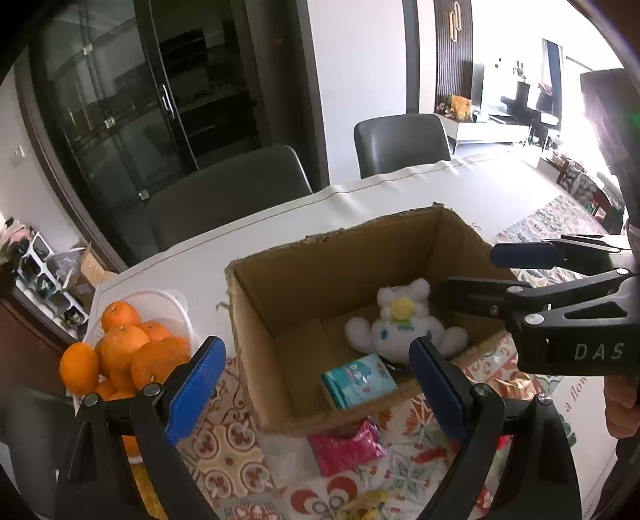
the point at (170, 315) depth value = 31.1 centimetres.
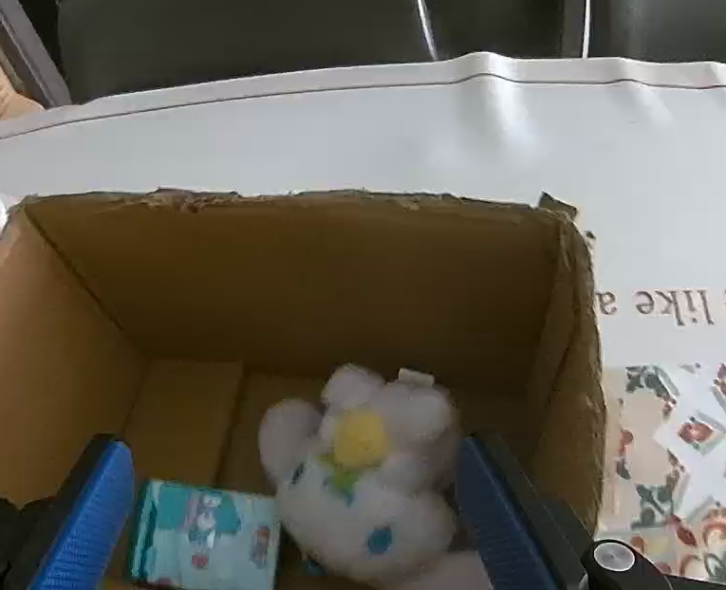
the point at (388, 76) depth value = 48.3 centimetres.
